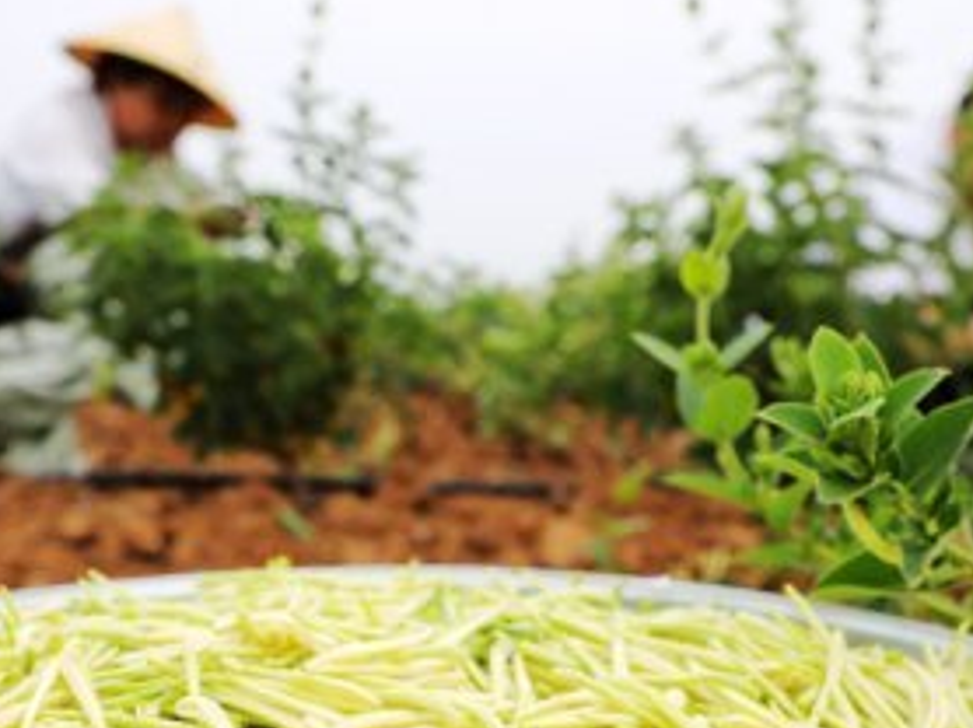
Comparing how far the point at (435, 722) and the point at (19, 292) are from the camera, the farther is the point at (19, 292).
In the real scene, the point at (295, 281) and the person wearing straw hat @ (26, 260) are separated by 1.20 m, point to point.
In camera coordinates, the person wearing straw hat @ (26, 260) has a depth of 4.39 m.
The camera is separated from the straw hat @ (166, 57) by 4.16 m.
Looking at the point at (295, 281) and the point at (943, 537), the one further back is the point at (295, 281).
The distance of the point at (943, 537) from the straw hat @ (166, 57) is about 2.78 m.
